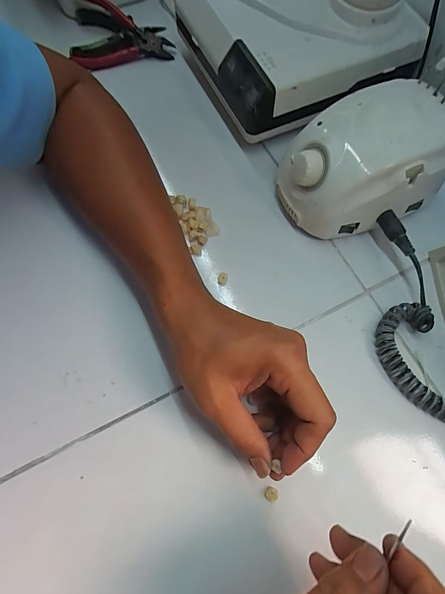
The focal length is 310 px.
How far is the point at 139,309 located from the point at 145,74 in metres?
0.300

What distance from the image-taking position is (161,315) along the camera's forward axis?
0.239 m

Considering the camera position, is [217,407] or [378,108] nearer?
[217,407]

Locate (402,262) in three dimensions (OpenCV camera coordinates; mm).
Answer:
(179, -33, 303)

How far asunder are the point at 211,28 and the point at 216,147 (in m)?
0.102

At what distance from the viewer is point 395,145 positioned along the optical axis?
262 millimetres

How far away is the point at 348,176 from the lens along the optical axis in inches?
10.60

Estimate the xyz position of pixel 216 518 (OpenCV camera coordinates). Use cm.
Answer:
(-0.5, 17.4, 22.6)

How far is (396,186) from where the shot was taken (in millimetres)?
268

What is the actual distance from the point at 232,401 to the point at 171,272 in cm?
10.8

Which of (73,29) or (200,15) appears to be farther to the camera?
(73,29)

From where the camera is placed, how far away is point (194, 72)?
38.7cm

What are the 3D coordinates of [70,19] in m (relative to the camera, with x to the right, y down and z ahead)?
(-0.183, -0.331, 0.421)

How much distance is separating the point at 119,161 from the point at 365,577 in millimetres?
329

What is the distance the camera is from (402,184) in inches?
10.56

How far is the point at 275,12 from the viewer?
0.314m

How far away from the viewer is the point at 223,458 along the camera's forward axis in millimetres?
242

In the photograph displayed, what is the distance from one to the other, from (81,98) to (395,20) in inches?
11.58

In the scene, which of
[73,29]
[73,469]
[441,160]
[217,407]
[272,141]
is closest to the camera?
[217,407]

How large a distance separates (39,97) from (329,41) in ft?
0.859

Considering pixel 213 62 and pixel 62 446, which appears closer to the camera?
pixel 62 446

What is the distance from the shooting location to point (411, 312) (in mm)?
274

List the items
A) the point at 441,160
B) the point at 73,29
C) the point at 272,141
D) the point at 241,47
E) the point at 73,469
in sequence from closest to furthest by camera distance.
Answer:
1. the point at 73,469
2. the point at 441,160
3. the point at 241,47
4. the point at 272,141
5. the point at 73,29
